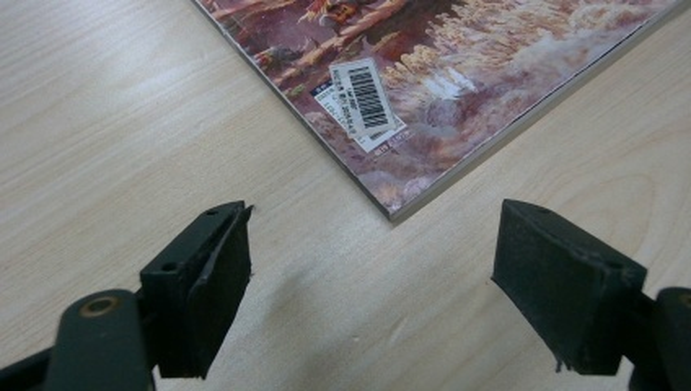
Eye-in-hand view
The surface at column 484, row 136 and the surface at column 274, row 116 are 3.4 inches apart.
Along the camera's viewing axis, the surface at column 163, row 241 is 5.1 inches out.
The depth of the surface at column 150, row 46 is 7.0 inches.
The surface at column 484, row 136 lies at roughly 5.1 inches from the camera.
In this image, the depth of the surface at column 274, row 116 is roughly 6.0 inches.
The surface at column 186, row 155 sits 5.7 inches from the camera.
